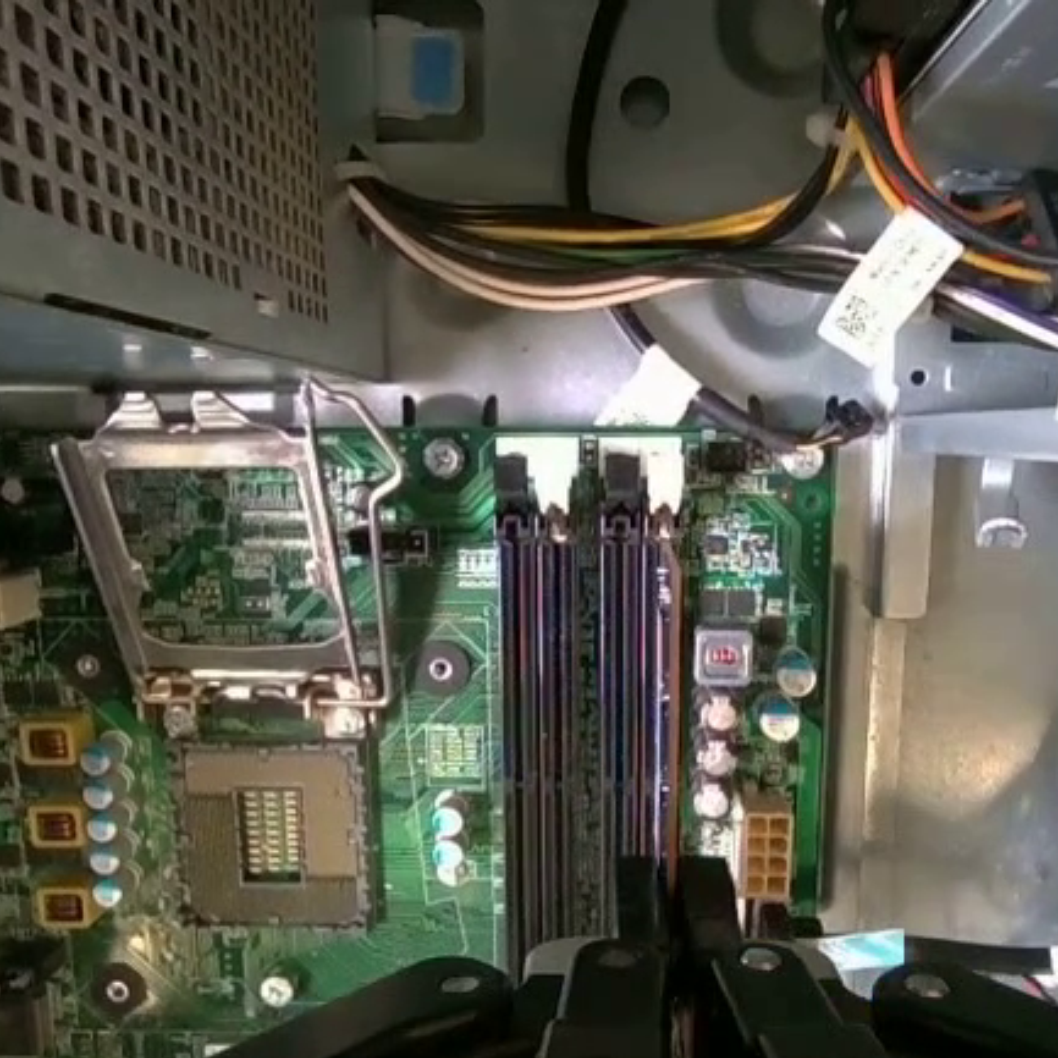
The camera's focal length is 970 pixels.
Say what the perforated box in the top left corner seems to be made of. It seems to be made of grey metal.
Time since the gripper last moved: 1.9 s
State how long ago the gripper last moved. The gripper last moved 1.9 s ago.
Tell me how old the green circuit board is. I can't tell the age of the circuit board from a photo.
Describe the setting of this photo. It shows the inside of an open computer case.
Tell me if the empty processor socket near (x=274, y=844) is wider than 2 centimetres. Yes
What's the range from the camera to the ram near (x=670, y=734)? It's roughly 19.5 centimetres from the lens.
